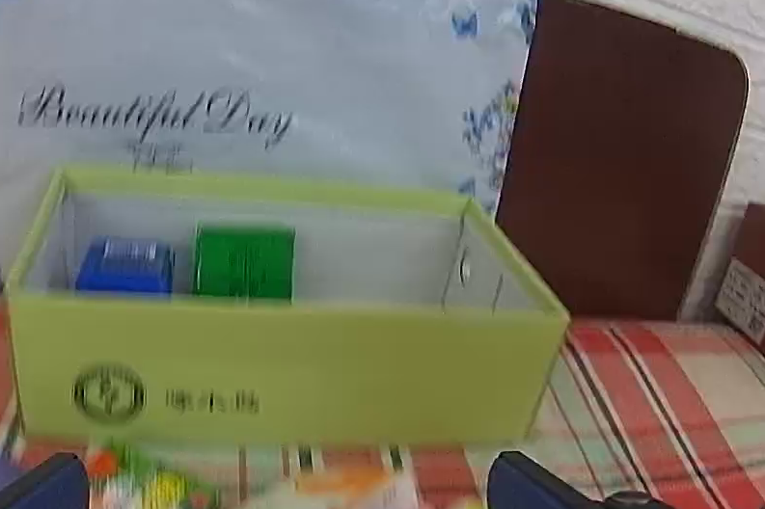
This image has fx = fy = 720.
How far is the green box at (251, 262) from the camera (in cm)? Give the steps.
Actual size ≈ 6.4 cm
Edges: (194, 260), (293, 265)
Size in pixels = √((293 - 194)² + (265 - 260)²) = 99 px
Distance from the camera = focal length · actual size / size in pixels = 720 · 6.4 / 99 = 46.5 cm
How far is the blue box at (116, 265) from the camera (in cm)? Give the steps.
Actual size ≈ 5.5 cm
Edges: (80, 264), (174, 269)
Size in pixels = √((174 - 80)² + (269 - 264)²) = 94 px
Distance from the camera = focal length · actual size / size in pixels = 720 · 5.5 / 94 = 42.1 cm
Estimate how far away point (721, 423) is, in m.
0.431
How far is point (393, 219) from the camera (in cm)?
48.0
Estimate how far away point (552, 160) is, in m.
0.486
